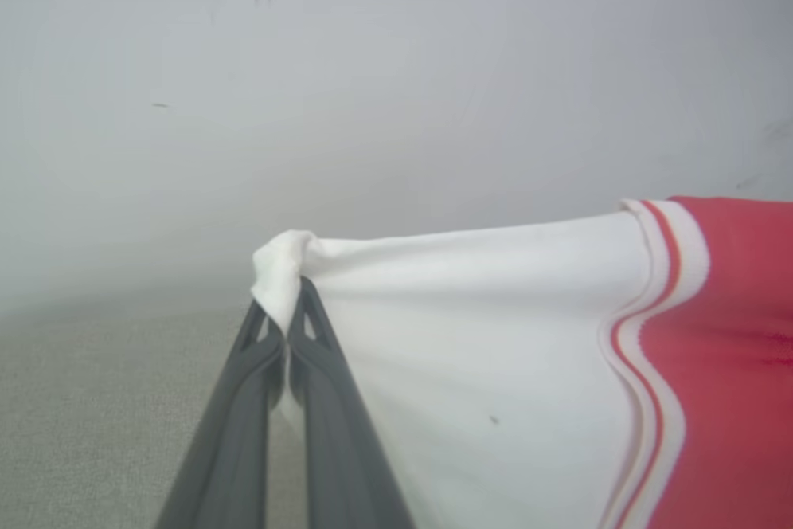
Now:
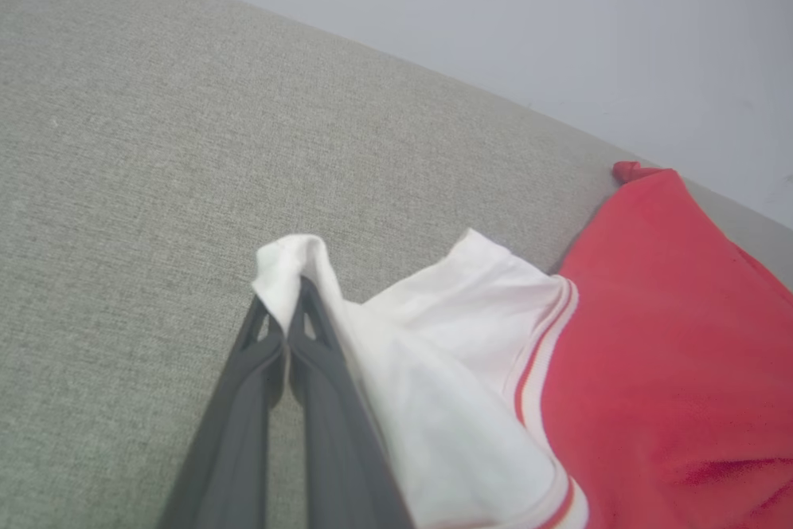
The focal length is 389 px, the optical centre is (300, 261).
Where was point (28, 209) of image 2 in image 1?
out of view
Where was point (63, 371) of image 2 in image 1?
out of view
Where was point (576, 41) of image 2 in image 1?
[514, 209]
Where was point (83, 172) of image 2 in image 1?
out of view
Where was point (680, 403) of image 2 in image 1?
out of view
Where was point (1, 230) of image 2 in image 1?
out of view
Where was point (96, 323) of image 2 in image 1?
out of view
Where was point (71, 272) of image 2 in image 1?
out of view
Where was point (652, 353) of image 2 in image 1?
out of view
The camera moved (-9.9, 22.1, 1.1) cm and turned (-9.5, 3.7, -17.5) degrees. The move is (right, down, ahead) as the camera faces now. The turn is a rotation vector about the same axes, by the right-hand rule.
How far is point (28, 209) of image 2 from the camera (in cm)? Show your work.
Same point in image 1: out of view, so can't triangulate
Depth ≈ 15.9 cm
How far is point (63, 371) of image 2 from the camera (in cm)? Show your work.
Same point in image 1: out of view, so can't triangulate
Depth ≈ 13.1 cm
